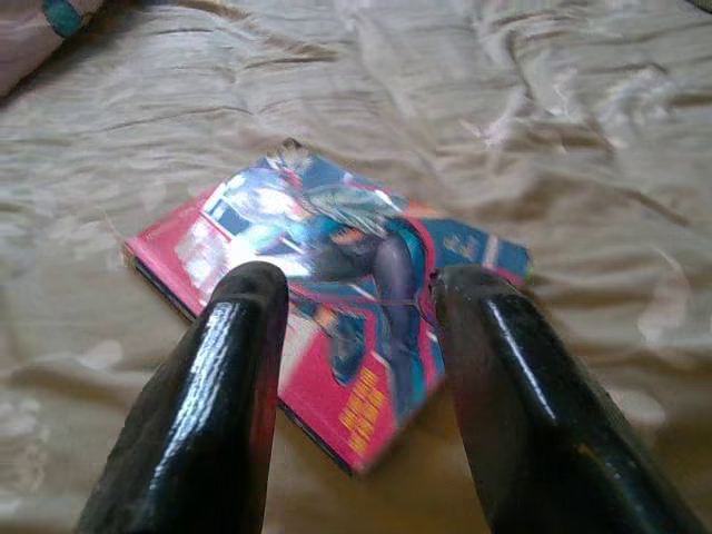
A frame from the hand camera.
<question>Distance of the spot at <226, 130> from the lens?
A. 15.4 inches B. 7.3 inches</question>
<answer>A</answer>
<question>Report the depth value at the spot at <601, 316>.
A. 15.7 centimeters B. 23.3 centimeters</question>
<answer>B</answer>
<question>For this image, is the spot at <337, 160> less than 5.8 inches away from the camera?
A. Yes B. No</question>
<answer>B</answer>
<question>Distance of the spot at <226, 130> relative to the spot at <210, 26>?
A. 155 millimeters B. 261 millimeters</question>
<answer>B</answer>
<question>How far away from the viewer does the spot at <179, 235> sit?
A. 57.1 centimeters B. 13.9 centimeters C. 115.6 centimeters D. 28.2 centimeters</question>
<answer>D</answer>
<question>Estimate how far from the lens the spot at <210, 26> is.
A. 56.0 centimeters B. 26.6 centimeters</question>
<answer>A</answer>
